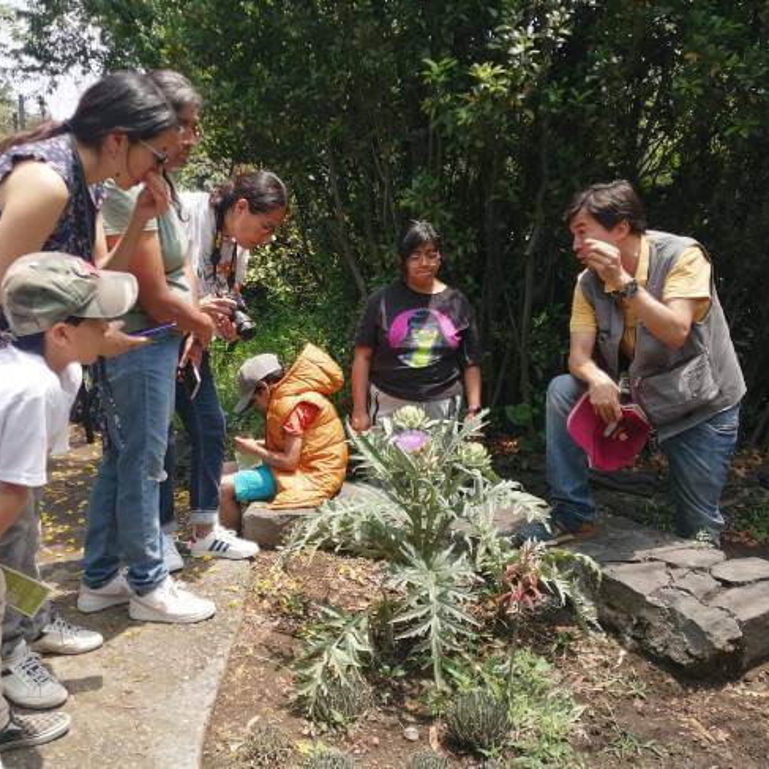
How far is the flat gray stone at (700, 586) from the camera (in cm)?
301.8
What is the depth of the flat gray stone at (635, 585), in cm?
309.4
